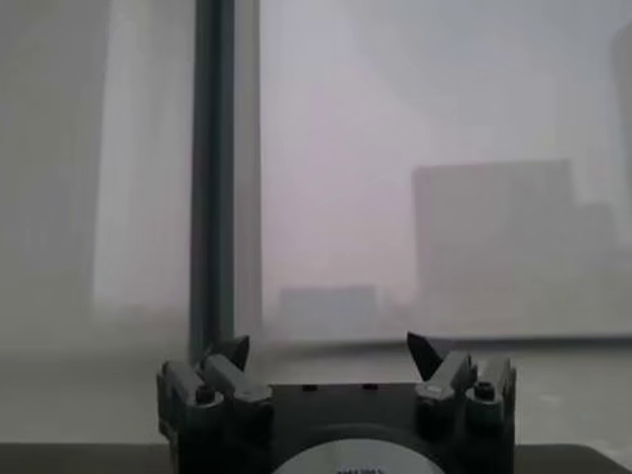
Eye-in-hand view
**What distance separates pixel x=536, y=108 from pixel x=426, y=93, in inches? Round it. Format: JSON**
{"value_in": 10}

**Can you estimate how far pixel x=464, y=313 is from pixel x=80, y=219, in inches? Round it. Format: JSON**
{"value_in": 35}

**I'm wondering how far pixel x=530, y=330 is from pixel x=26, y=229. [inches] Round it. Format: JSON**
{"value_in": 45}

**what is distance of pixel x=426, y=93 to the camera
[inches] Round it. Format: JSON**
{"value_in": 39}

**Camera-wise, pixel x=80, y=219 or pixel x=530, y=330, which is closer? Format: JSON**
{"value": "pixel x=530, y=330"}

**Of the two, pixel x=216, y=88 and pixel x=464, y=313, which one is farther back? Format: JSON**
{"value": "pixel x=216, y=88"}

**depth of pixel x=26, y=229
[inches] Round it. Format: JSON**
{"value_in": 39}

